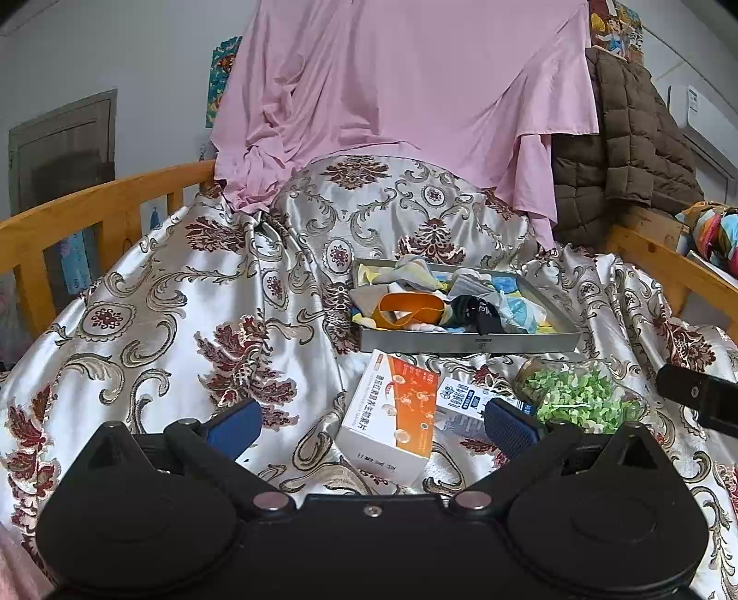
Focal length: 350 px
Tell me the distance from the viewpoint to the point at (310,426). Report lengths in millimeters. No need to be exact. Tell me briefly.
302mm.
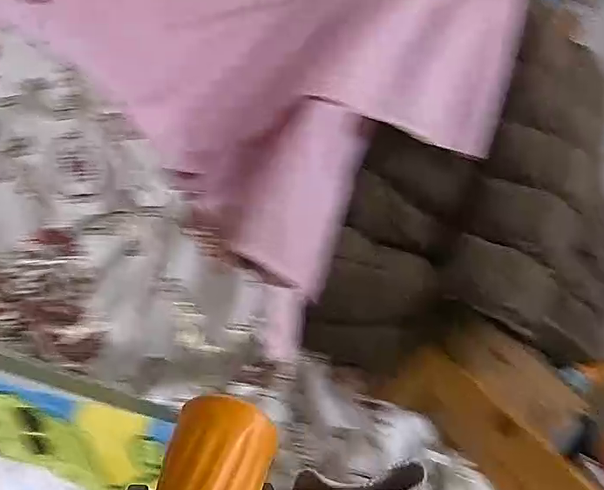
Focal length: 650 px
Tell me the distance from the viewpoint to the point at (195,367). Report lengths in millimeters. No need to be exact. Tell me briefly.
612mm.
